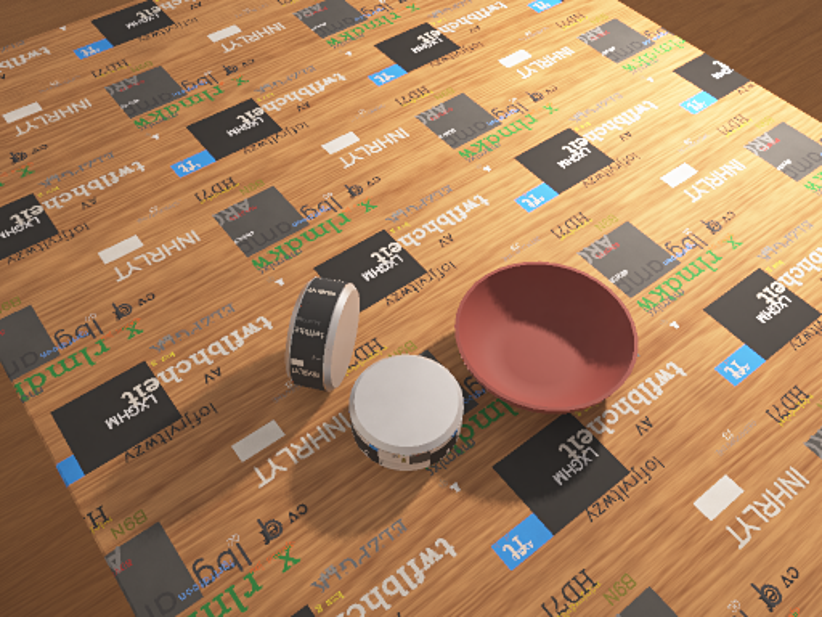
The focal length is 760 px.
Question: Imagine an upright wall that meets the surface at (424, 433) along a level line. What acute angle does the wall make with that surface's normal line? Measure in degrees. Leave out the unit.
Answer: 1

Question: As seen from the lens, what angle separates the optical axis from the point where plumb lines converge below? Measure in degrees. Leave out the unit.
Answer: 37

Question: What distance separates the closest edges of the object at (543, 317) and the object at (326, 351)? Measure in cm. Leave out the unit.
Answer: 7.8

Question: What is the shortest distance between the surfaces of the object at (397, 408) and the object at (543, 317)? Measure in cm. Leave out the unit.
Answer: 1.2

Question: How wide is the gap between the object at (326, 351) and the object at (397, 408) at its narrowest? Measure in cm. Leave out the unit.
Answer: 1.4

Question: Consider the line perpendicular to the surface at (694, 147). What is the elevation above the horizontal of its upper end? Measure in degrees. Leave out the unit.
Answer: 90

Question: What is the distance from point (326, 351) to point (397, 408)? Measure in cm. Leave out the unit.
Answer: 6.7

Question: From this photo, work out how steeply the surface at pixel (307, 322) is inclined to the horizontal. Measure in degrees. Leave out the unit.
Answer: 25

